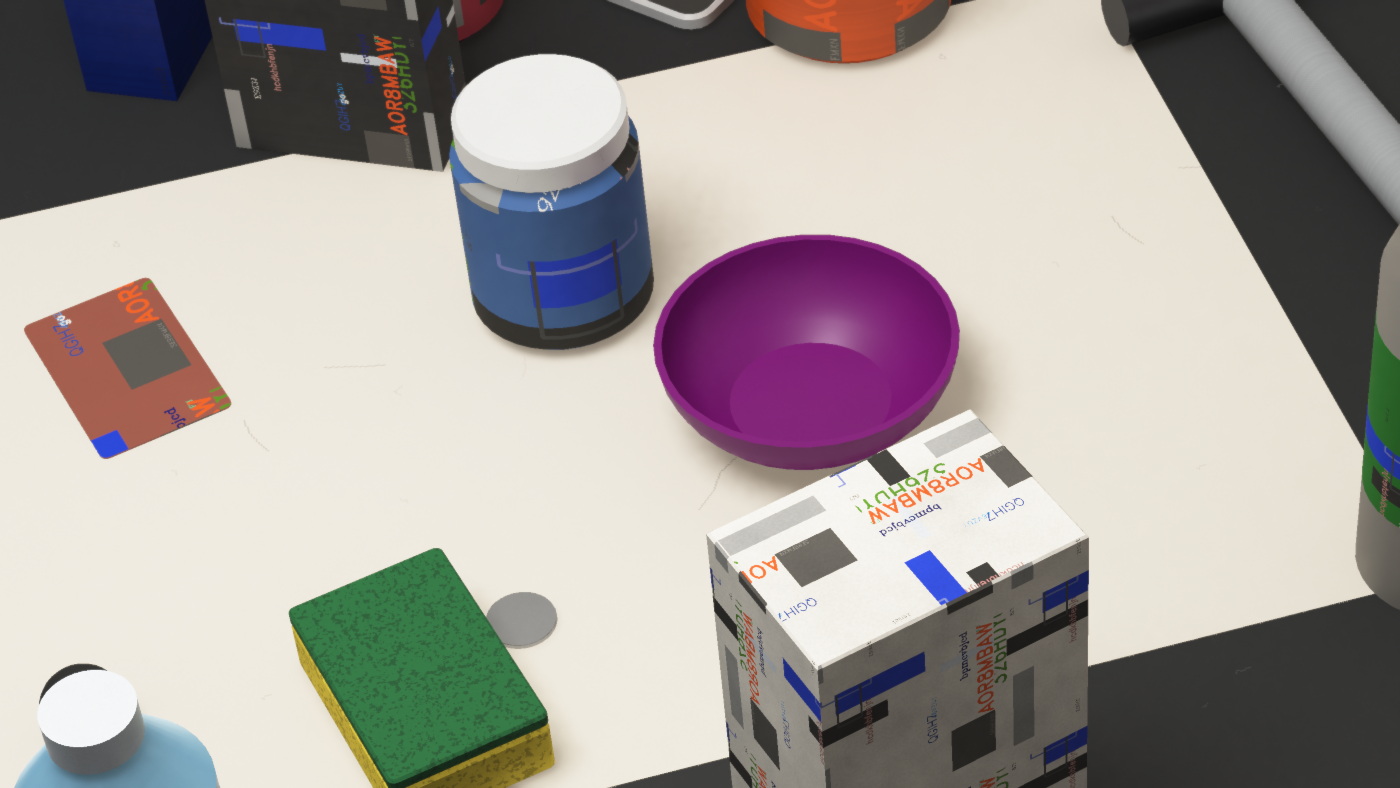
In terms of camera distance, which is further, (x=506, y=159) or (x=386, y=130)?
(x=386, y=130)

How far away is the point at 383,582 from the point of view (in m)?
1.215

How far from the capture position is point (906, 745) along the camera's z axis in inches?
41.04

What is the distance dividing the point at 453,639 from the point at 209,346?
214 mm

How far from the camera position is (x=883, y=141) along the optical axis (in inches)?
55.38

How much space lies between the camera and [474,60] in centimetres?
146.3

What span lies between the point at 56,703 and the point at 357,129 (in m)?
0.417

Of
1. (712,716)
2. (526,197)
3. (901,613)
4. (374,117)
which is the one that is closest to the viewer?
(901,613)

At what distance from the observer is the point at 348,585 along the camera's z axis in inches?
47.86

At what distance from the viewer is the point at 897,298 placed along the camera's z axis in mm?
1310

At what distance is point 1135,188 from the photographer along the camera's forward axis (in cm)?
137.6

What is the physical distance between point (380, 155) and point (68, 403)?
172 mm

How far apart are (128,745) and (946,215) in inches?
18.12

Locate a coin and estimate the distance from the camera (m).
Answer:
[522,619], 1.235 m

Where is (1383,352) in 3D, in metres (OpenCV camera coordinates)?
(0.225, -0.014, 1.144)

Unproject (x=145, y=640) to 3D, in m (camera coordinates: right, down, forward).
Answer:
(-0.198, 0.088, 1.243)

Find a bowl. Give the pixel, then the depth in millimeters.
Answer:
(807, 350), 1318 millimeters

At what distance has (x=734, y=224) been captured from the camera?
1.378 meters

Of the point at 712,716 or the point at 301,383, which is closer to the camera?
the point at 712,716
